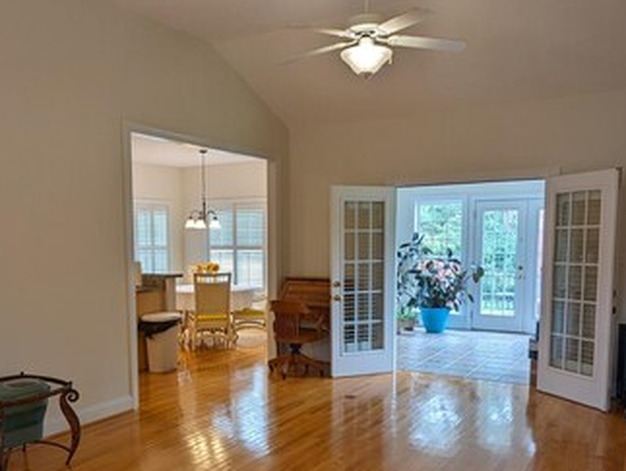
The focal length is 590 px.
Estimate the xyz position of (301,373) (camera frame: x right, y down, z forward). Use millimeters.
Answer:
(-142, 1526, 6350)

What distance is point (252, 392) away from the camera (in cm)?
556

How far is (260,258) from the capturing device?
35.5 ft

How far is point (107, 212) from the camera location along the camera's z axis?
184 inches

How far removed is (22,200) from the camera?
13.0ft

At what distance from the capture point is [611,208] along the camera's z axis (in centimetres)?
517

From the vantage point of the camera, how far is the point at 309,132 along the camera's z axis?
23.3 feet

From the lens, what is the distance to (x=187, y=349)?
788 cm

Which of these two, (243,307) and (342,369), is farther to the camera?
(243,307)

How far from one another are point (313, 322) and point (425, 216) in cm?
451

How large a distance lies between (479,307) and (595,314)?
4.61 m

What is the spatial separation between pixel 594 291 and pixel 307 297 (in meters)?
2.87

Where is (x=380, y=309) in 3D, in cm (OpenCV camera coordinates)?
(74, 85, 661)

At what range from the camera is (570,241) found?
561 cm

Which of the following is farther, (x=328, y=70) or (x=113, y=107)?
(x=328, y=70)

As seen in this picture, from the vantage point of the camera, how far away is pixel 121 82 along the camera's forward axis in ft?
15.7

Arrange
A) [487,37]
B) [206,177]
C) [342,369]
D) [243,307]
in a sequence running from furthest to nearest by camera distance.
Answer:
[206,177], [243,307], [342,369], [487,37]

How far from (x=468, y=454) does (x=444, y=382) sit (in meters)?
2.21

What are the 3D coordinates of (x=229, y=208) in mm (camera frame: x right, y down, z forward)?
(-1579, -467, 10946)

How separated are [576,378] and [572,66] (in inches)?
107

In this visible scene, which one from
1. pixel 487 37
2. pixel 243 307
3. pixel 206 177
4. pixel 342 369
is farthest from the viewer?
pixel 206 177

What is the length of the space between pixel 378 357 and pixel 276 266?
1.58 meters

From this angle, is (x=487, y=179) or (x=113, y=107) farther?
(x=487, y=179)
